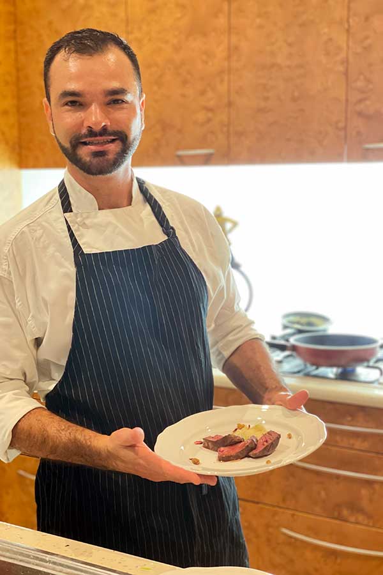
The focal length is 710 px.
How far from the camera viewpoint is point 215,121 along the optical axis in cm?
250

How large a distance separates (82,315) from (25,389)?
0.19 m

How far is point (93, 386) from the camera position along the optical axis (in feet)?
4.79

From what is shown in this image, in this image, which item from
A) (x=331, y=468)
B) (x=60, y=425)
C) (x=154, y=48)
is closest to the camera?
(x=60, y=425)

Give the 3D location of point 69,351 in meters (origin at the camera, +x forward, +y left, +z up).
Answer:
(1.47, 0.25, -0.13)

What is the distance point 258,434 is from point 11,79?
6.80 feet

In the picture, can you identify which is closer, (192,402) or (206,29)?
(192,402)

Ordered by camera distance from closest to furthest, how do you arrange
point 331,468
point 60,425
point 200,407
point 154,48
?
point 60,425, point 200,407, point 331,468, point 154,48

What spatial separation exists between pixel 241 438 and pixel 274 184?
67.2 inches

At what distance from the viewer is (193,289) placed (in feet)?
5.19

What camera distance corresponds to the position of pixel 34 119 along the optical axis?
288 cm

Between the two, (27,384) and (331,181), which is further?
(331,181)

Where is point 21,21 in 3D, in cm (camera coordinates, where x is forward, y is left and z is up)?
(284, 68, 107)

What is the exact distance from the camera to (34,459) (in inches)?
105

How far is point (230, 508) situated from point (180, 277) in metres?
0.54

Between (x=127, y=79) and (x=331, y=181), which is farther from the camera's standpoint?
(x=331, y=181)

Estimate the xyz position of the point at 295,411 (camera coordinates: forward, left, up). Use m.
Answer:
(1.42, -0.21, -0.25)

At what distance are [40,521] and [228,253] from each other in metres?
0.77

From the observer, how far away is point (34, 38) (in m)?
2.82

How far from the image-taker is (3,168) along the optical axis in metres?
2.91

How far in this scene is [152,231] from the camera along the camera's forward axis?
1.63m

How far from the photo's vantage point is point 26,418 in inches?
52.7

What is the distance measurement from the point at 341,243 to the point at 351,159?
545mm
